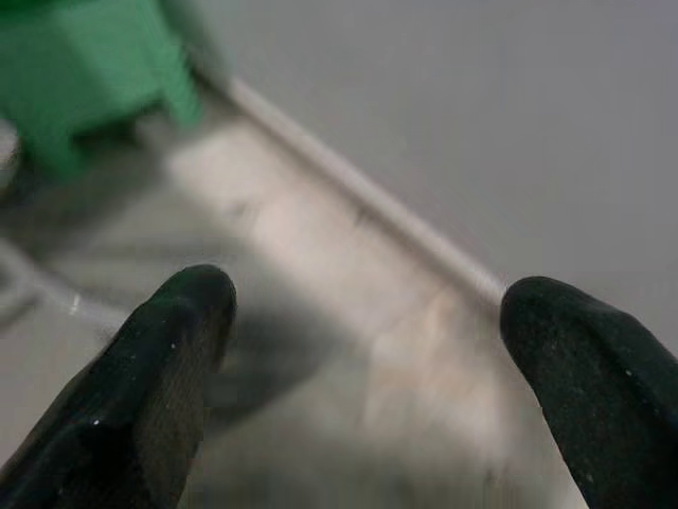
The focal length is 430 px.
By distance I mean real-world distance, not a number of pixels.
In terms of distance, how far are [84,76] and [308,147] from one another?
0.428 meters

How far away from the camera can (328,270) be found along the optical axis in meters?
0.799

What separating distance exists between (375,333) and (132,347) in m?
0.709

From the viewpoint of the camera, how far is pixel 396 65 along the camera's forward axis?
0.559 meters

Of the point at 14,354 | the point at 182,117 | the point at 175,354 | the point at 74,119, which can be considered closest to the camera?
the point at 175,354

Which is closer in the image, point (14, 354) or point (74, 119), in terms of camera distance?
point (14, 354)

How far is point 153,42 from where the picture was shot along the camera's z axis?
31.31 inches

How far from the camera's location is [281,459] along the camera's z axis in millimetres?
740

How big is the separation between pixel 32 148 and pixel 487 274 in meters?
0.851

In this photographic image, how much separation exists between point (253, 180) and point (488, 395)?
0.589 metres

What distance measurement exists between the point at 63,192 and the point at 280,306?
1.616ft

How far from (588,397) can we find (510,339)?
0.029 metres

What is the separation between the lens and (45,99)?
77.2 centimetres

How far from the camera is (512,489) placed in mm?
639

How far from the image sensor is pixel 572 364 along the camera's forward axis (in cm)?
7.6

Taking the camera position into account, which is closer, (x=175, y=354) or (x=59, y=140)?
(x=175, y=354)

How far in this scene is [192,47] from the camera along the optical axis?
934 millimetres

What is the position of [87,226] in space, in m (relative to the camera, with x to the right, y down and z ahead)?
(-0.482, -0.051, 0.809)

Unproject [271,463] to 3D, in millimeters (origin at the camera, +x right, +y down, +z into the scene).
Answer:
(-123, 363, 741)

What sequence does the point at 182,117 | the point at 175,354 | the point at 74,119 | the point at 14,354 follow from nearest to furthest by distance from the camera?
1. the point at 175,354
2. the point at 14,354
3. the point at 74,119
4. the point at 182,117

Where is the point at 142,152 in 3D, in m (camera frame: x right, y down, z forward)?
(-0.417, -0.210, 0.893)

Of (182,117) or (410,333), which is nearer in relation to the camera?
(410,333)

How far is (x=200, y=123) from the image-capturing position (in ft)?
3.077
